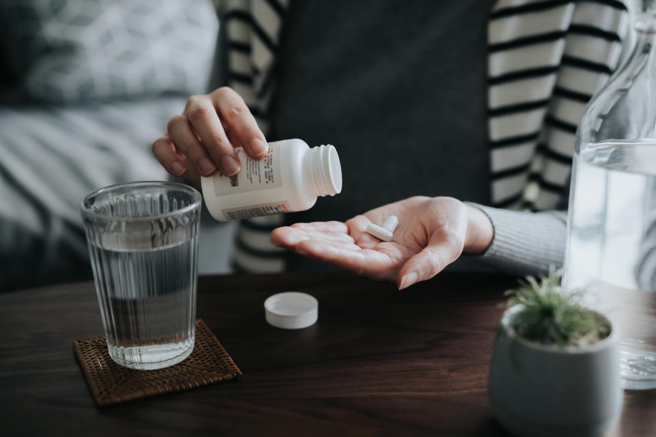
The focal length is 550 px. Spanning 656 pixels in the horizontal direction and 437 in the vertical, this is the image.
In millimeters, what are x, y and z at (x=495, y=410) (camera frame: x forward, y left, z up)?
(415, -127, -145)

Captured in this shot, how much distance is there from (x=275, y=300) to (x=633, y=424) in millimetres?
373

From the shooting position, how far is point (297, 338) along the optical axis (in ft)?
1.89

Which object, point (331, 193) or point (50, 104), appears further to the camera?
point (50, 104)

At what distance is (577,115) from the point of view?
94 centimetres

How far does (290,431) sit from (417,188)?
0.72 metres

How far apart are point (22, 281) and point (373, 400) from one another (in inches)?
42.3

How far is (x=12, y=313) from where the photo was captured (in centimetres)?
63

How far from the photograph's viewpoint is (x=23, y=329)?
1.95 ft

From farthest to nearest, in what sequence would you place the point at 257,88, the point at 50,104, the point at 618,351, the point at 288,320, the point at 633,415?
the point at 50,104 → the point at 257,88 → the point at 288,320 → the point at 633,415 → the point at 618,351

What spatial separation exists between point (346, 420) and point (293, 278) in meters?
0.29

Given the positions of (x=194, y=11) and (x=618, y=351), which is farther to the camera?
(x=194, y=11)

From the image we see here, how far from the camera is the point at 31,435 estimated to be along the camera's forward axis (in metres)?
0.42

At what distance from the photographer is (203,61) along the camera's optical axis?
1578 mm

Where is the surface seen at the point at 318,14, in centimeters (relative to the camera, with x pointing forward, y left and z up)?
(104, 2, 39)

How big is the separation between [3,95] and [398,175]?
3.62 ft

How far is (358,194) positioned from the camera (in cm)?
110

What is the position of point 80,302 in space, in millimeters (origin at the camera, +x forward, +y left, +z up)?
(662, 299, -101)

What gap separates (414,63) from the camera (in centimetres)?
102

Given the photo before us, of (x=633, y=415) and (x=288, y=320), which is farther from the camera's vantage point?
(x=288, y=320)

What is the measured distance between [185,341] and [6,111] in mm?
1153

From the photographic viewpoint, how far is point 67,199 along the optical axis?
4.13ft

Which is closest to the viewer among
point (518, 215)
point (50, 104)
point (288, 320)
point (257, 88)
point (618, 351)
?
point (618, 351)
